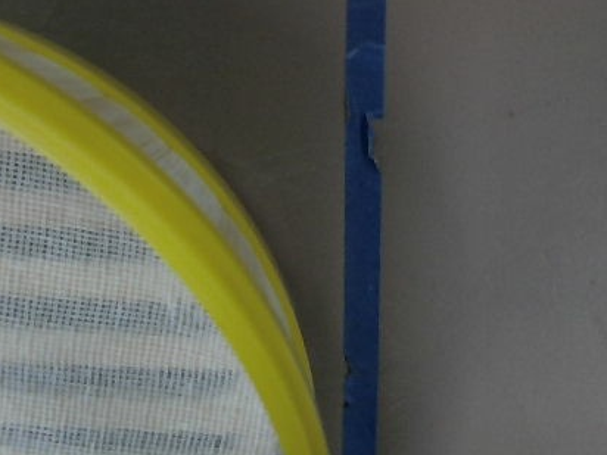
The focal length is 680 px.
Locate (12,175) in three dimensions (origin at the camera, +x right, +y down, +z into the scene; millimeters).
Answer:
(-61, -11, 140)

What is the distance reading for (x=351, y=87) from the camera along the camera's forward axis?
178mm

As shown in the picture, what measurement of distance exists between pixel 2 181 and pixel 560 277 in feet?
0.478

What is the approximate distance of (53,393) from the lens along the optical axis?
152 millimetres

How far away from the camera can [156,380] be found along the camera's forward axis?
0.152m

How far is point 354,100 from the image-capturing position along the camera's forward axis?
17.9cm

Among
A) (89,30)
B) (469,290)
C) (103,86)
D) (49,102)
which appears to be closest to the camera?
(49,102)

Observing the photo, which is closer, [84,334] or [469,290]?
[84,334]

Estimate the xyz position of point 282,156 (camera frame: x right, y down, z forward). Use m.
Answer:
(-0.006, -0.018, 0.179)

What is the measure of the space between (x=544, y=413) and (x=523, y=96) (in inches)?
3.55

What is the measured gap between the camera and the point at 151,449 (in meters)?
0.156

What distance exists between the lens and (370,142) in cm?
18.0

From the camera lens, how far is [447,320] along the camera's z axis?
192mm

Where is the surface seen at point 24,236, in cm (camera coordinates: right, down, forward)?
(-6.0, 0.2, 14.3)

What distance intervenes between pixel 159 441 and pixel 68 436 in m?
0.021

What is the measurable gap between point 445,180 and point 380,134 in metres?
0.021

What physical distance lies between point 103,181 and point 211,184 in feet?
0.146

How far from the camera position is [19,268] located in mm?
145

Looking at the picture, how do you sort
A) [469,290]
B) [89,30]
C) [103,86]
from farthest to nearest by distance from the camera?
[469,290]
[89,30]
[103,86]

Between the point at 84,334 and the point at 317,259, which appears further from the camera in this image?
the point at 317,259

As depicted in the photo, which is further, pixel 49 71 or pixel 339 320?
pixel 339 320

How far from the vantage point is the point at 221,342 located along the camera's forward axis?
0.150 m
